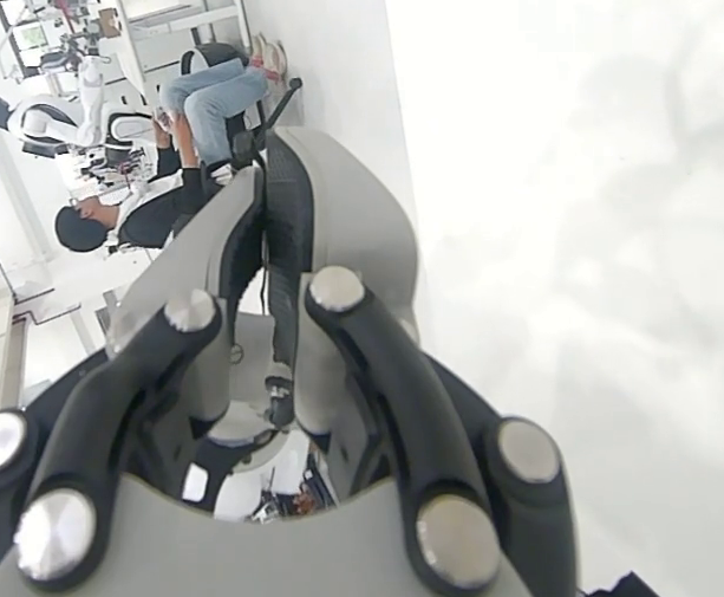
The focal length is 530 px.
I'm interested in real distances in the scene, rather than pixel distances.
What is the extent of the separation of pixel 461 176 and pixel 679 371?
177mm

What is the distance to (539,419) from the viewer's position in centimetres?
48.4

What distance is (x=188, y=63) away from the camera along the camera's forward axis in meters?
2.447

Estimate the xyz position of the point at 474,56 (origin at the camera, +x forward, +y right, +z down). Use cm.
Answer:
(34.8, 7.7, -16.5)

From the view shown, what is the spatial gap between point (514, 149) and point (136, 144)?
2.695 meters

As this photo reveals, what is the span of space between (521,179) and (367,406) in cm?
31.7

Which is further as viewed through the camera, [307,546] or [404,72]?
[404,72]

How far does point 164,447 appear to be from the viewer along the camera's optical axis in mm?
84

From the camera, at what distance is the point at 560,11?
0.281m

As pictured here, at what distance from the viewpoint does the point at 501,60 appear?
0.331m

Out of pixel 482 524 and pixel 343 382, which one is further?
pixel 343 382

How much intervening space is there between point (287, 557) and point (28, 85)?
6655mm

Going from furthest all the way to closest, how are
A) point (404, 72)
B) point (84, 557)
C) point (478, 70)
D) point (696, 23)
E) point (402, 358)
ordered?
point (404, 72) → point (478, 70) → point (696, 23) → point (402, 358) → point (84, 557)

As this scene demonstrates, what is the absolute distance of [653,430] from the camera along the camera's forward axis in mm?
385

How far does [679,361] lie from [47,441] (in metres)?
0.339

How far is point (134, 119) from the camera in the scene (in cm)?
255.8

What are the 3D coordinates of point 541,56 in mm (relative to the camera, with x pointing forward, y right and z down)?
(305, 104, -142)

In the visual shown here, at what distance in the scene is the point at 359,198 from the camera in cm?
10.6

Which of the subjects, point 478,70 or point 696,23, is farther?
point 478,70

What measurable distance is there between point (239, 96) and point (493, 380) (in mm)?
1899

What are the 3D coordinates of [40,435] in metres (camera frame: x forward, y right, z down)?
(0.075, -0.046, 0.019)

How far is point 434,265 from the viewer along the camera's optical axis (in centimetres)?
51.9

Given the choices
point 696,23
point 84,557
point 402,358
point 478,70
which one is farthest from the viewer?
point 478,70
